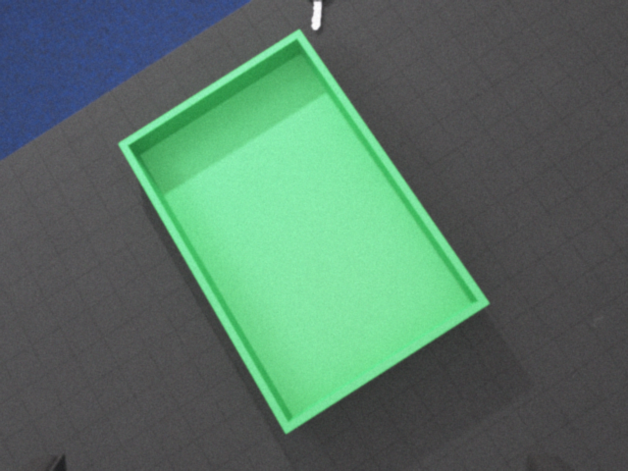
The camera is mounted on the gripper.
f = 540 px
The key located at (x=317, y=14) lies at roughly 40.3 cm from the camera.
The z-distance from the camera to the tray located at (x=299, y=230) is 37.6 cm.
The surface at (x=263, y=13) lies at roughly 41.0 cm from the camera.
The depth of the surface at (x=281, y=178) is 38.4 cm.
